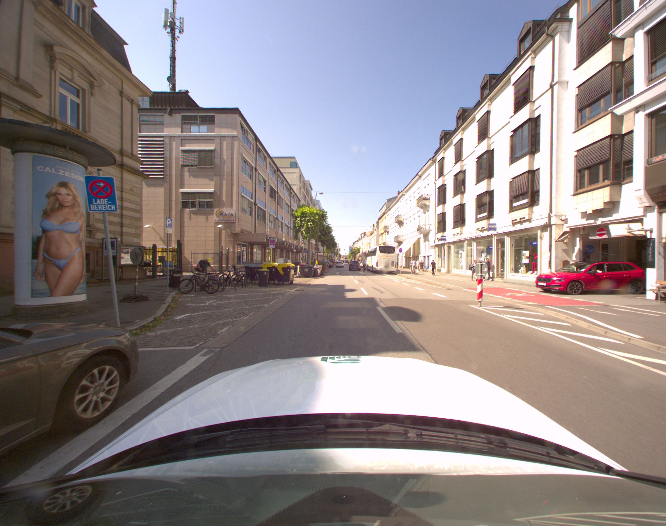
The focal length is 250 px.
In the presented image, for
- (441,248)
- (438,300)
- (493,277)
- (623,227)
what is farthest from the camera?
(441,248)

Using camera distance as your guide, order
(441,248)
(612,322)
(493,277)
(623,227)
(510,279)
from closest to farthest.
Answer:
(612,322)
(623,227)
(510,279)
(493,277)
(441,248)

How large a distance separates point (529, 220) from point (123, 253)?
80.9ft

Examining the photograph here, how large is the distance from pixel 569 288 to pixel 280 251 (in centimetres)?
4167

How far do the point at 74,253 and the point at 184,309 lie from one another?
10.0 ft

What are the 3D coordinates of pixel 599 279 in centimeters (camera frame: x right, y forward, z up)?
(1209, 1151, -82)

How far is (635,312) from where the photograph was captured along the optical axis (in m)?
7.37

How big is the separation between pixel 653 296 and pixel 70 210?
19904 mm

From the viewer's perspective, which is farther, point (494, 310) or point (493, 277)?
point (493, 277)

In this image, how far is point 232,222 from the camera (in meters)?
26.1

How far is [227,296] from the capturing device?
35.8ft

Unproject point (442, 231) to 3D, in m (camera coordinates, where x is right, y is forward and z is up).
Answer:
(12.22, 29.03, 3.50)

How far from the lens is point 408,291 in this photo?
1215 centimetres

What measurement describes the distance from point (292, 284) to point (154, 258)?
1814 centimetres

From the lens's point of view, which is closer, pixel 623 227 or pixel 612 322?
pixel 612 322

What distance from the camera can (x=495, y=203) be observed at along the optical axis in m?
19.6

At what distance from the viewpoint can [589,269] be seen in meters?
11.9

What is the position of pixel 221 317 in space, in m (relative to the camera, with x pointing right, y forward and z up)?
(-3.22, 6.91, -1.53)

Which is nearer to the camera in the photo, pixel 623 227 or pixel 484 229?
pixel 623 227

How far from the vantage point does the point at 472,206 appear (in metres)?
23.0

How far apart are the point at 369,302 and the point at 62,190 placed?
29.5ft

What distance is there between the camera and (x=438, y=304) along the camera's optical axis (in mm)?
8606

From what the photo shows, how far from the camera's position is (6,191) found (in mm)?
8387
